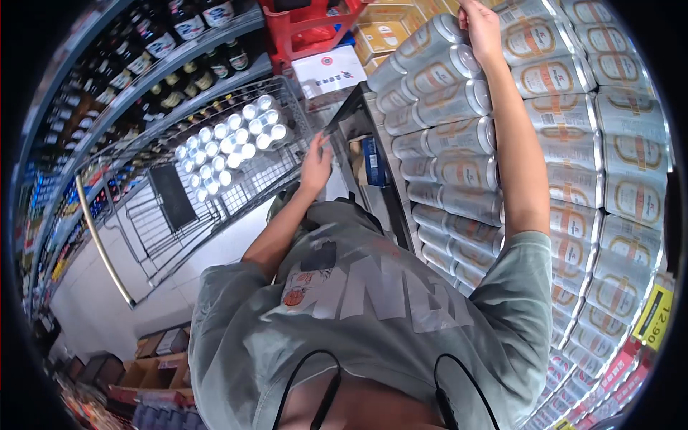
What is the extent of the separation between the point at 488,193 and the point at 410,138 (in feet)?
0.791

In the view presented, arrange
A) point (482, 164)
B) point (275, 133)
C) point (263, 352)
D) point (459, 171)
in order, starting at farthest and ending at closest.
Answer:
point (275, 133), point (459, 171), point (482, 164), point (263, 352)

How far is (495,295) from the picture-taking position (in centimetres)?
22.7

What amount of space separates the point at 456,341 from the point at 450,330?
14 millimetres

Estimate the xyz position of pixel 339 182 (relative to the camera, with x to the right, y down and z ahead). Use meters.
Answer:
(-0.043, -0.259, 1.409)

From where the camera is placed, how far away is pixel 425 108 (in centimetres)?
37.4

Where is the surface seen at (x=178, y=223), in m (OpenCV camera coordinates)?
(-0.615, 0.003, 0.635)

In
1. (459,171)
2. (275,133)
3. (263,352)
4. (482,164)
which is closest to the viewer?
(263,352)

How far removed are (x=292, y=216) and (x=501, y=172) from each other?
415mm

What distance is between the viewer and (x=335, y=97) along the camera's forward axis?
1.082 meters

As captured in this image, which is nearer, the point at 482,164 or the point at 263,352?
the point at 263,352

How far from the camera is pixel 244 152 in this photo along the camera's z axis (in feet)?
2.353

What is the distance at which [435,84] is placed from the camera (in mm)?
307

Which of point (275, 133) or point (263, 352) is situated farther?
point (275, 133)

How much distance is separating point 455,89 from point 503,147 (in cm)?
12.2

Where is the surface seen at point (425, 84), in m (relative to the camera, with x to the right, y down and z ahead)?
(0.146, -0.256, 0.329)

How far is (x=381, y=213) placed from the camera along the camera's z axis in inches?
39.65

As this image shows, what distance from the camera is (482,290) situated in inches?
9.99

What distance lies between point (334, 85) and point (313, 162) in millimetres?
715

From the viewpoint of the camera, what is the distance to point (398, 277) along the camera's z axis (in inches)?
10.28

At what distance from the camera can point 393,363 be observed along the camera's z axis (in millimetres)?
168

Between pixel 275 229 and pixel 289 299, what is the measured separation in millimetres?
230
